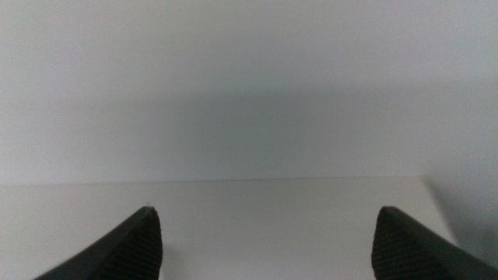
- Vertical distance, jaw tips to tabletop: 297mm
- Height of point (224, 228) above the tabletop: 0mm
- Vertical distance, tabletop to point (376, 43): 234mm
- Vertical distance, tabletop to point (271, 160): 33mm
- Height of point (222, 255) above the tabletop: 0mm
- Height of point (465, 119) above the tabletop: 109mm
